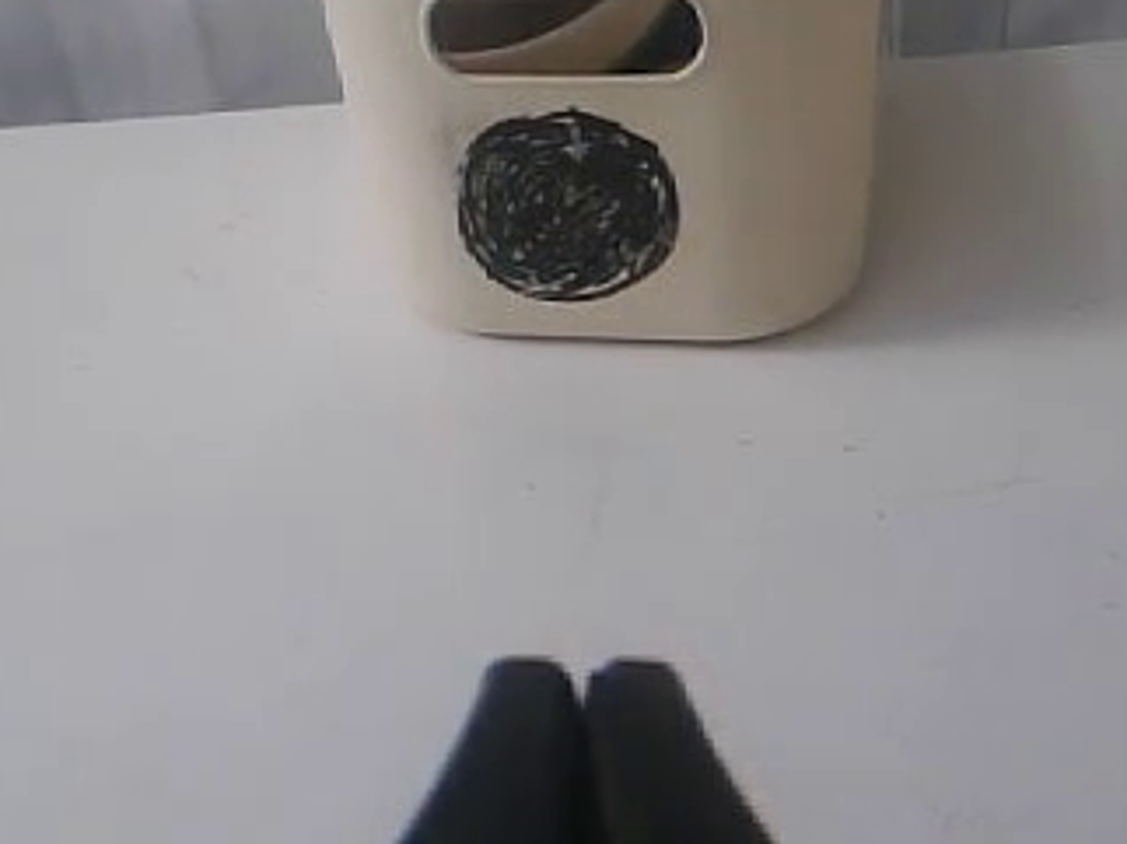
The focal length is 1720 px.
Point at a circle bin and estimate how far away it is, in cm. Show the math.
Pixel: (691, 201)
Opposite edges: (327, 22), (876, 22)
Apparent span = 876 - 327 = 549 px
Real span: about 15.6 cm
Depth = focal length * real span / apparent span = 1720 * 15.6 / 549 = 48.9 cm
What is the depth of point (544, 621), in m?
0.420
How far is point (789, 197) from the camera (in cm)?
49.4
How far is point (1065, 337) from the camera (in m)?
0.512
